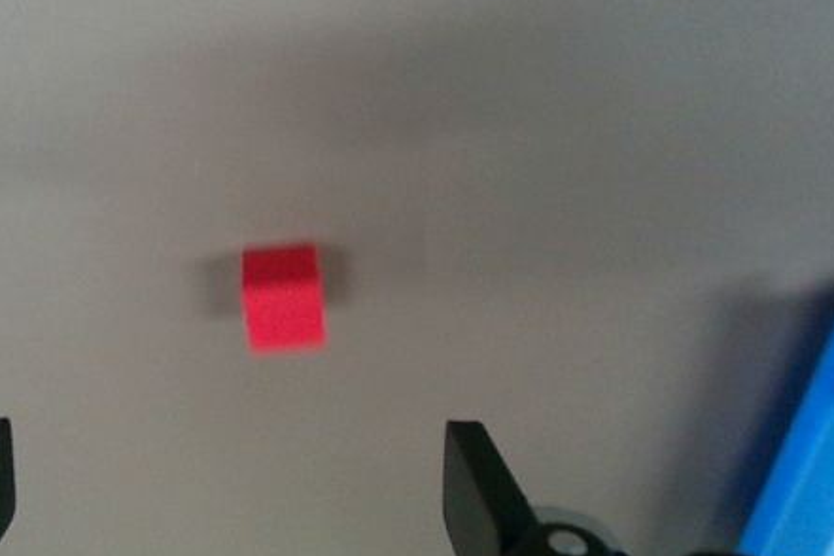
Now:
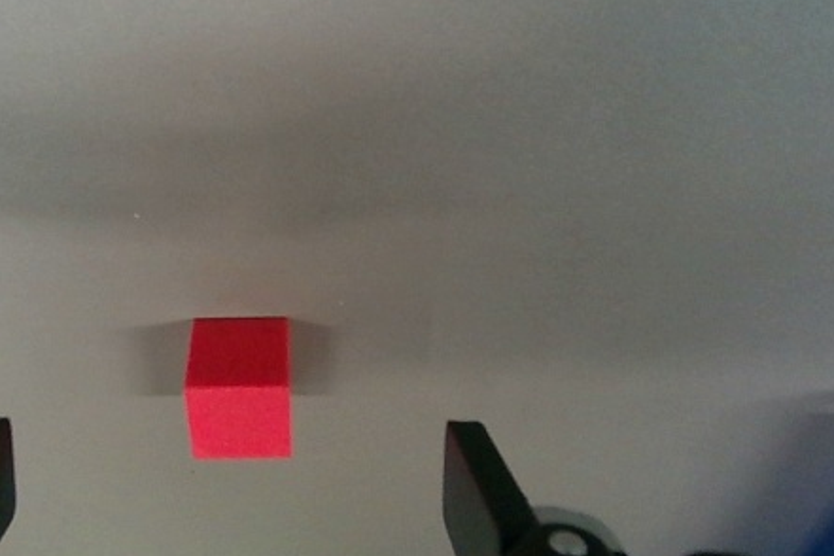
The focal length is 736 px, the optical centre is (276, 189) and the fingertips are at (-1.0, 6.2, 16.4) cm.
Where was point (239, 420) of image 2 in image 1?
[284, 314]
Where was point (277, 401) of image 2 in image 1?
[312, 296]
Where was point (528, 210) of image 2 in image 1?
[503, 142]
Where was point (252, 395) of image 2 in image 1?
[293, 292]
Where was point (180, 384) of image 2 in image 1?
[237, 298]
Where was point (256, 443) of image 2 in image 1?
[298, 333]
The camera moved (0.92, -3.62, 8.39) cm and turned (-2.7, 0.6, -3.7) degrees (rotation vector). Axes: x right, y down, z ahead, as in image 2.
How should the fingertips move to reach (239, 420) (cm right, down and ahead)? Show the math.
Match in image 1: (284, 314)
Lens distortion: small
Without the rotation = (284, 314) rotated by (2.7, -0.6, 3.7) degrees = (269, 279)
Parallax in y = 279 - 420 = -141 px
Pixels from centre = 279 - 189 = 90 px
Depth = (focal length · move down - pixels from centre · move ahead) / parallax = (736 · (-3.62) - 90 · 8.39) / (-141) = (-2664.32 - 755.1) / (-141) = -3419.42 / (-141) = 24.3 cm
Right of the camera = (x - centre x) · depth / focal length = (239 - 276) · 24.3 / 736 = -1.2 cm
Down from the camera = (y - centre y) · depth / focal length = (420 - 189) · 24.3 / 736 = 7.6 cm
Offset = (right, down, depth) - fingertips = (-1.2, 7.6, 24.3) - (-1.0, 6.2, 16.4) = (-0.2, 1.4, 7.9) cm
Between the fingers? no
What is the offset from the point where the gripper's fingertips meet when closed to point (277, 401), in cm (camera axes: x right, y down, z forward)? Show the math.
Match in image 1: (312, 296)
Lens distortion: small
Without the rotation = (312, 296) rotated by (2.7, -0.6, 3.7) degrees = (298, 263)
Parallax in y = 263 - 401 = -138 px
Pixels from centre = 263 - 189 = 74 px
Depth = (focal length · move down - pixels from centre · move ahead) / parallax = (736 · (-3.62) - 74 · 8.39) / (-138) = (-2664.32 - 620.86) / (-138) = -3285.18 / (-138) = 23.8 cm
Right of the camera = (x - centre x) · depth / focal length = (277 - 276) · 23.8 / 736 = 0.0 cm
Down from the camera = (y - centre y) · depth / focal length = (401 - 189) · 23.8 / 736 = 6.9 cm
Offset = (right, down, depth) - fingertips = (0.0, 6.9, 23.8) - (-1.0, 6.2, 16.4) = (1.0, 0.7, 7.4) cm
Between the fingers? no
